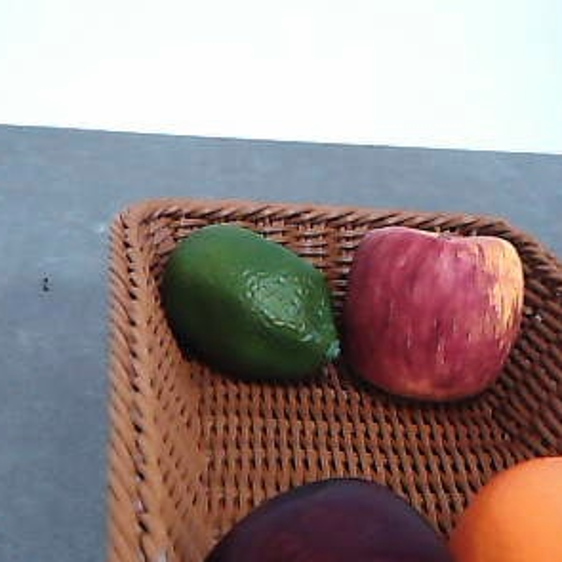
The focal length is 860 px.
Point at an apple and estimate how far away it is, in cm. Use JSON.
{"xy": [433, 307], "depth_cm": 33.2}
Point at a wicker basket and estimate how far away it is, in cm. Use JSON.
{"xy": [204, 442], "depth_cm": 33.4}
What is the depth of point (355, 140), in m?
0.724
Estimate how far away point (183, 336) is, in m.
0.376
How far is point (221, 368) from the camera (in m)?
0.375
